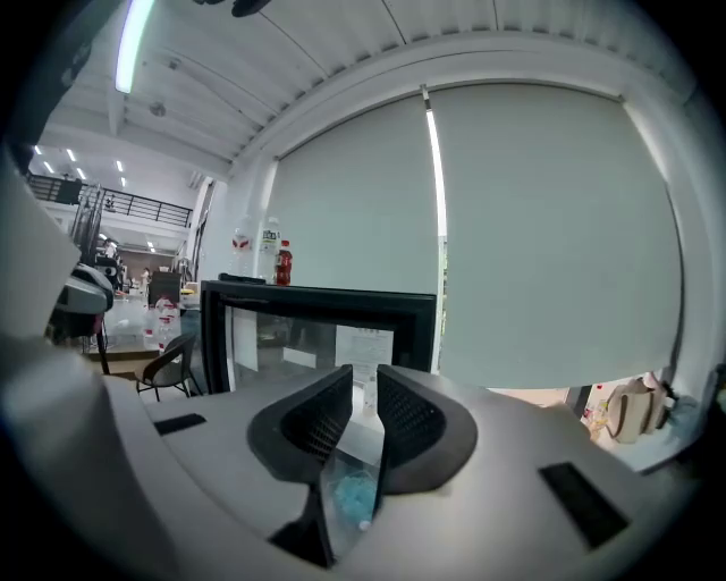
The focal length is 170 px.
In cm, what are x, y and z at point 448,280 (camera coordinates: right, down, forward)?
(40.2, -1.6, 78.8)

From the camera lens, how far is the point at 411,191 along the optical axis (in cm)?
90.8

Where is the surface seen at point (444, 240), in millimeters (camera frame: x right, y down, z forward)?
(394, -222, 808)

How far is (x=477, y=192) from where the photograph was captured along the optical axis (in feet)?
2.38

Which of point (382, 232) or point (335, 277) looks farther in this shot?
point (335, 277)

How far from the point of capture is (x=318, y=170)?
51.99 inches

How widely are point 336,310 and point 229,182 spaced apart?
336.8 cm

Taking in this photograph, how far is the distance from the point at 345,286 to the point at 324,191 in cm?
79.7

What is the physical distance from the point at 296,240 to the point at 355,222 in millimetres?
597

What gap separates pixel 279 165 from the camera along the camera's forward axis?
169.6cm

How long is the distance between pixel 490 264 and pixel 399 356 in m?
0.76

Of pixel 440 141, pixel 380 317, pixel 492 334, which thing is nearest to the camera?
pixel 380 317

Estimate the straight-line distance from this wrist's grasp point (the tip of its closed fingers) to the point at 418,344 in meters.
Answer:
0.09

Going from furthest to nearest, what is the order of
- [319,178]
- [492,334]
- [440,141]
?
[319,178], [440,141], [492,334]

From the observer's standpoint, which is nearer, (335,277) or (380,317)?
(380,317)

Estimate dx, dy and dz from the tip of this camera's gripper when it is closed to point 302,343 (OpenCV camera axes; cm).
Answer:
(-8.3, 3.0, 12.0)

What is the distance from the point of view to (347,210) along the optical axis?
1.12 m

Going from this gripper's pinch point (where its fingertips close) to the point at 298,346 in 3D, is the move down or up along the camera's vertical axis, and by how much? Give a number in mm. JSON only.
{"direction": "down", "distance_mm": 36}

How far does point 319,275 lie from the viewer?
1.22m

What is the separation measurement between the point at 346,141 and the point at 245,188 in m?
1.34

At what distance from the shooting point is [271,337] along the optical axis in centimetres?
24.0

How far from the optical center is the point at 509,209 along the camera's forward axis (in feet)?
2.12

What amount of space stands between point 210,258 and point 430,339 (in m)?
3.33

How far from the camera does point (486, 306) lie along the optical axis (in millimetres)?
693

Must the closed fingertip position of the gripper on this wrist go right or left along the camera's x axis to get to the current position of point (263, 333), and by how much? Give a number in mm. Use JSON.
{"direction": "left", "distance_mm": 155}

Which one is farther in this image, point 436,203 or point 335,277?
point 335,277

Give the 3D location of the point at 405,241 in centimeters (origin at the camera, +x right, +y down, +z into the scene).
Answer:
(21.7, -23.6, 91.3)
